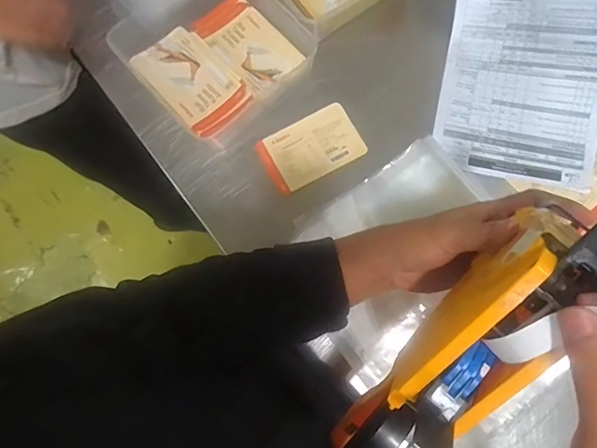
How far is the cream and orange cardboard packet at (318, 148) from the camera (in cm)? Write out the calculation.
Opposite edges: (266, 171), (354, 125)
True span ≈ 13.2 cm
Apparent span = √((354 - 266)² + (171 - 125)²) = 99 px
Focal length ≈ 440 px
Distance = focal length · true span / apparent span = 440 · 13.2 / 99 = 58.7 cm
